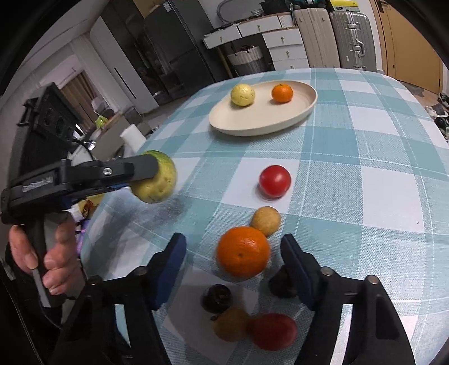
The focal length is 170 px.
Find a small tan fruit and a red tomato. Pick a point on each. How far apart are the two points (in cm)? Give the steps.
Small tan fruit: at (265, 220), depth ≈ 13.7 cm
Red tomato: at (274, 181), depth ≈ 15.4 cm
Difference in the image plane ≈ 3.5 cm
Depth difference = 15.4 - 13.7 = 1.7 cm
Distance = √(difference in the image plane² + depth difference²) = √(3.5² + 1.7²) = 3.9 cm
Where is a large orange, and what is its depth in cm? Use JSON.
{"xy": [242, 255], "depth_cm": 11.5}
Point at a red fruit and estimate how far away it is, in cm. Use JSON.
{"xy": [273, 331], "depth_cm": 8.1}
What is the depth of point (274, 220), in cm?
13.6
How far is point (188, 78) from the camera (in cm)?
181.6
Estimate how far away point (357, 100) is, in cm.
21.9
